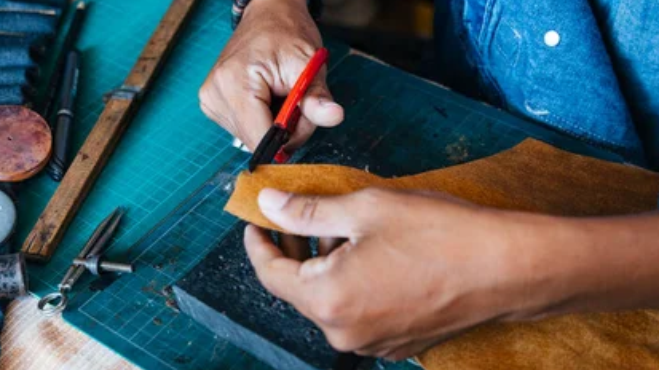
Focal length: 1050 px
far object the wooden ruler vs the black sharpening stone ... the wooden ruler
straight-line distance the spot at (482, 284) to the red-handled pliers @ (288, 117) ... 22cm
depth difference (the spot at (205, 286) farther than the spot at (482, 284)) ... 10cm
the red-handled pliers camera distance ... 79cm
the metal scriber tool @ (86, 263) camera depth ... 80cm
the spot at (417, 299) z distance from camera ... 64cm
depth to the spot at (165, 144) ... 91cm
